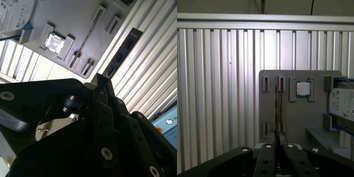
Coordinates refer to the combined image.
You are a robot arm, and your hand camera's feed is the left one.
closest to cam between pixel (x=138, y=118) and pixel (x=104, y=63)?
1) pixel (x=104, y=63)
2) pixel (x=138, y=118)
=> 2
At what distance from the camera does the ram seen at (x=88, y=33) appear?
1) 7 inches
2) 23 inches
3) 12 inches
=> 3
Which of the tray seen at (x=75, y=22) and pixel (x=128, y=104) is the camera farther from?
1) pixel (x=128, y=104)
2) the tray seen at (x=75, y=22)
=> 1
